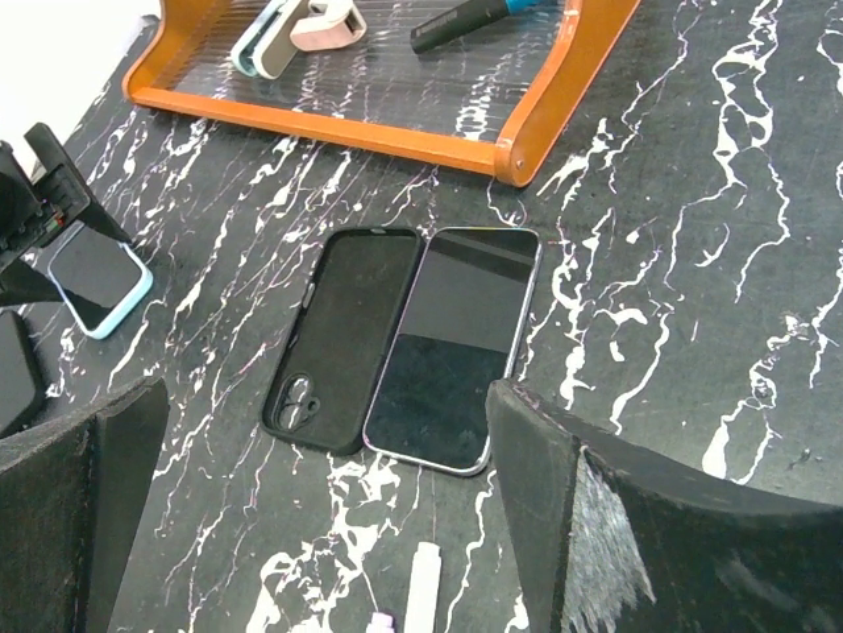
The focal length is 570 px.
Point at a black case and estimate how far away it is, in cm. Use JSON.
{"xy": [1, 376], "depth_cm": 51.9}
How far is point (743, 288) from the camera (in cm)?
26.9
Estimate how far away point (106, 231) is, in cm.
49.3
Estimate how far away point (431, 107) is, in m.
0.427
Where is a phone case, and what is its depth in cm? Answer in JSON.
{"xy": [354, 297], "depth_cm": 37.5}
